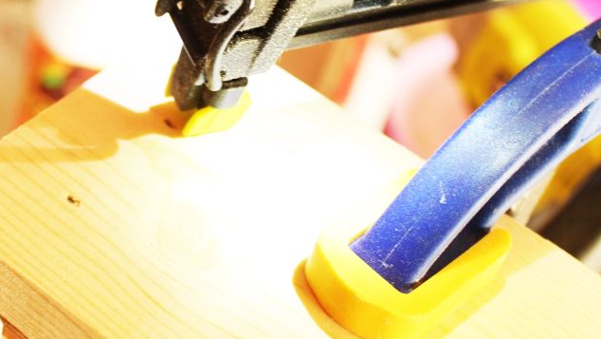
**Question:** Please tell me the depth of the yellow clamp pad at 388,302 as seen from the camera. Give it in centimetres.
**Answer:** 46.7 centimeters

